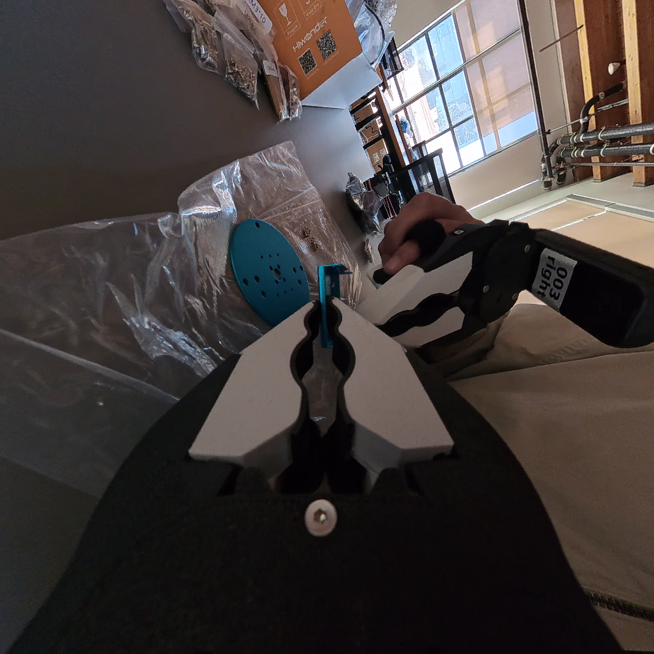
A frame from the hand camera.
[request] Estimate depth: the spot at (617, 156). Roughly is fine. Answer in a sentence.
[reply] The spot at (617, 156) sits about 3.8 m away.
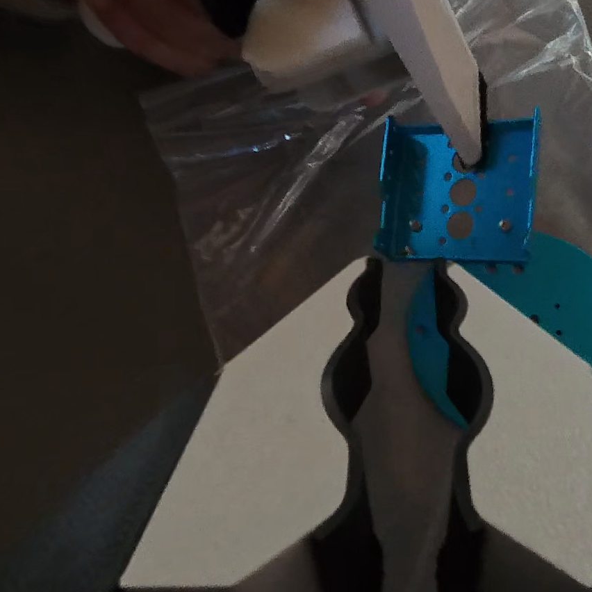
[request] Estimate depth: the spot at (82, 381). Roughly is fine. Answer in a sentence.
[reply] The spot at (82, 381) sits about 0.2 m away.
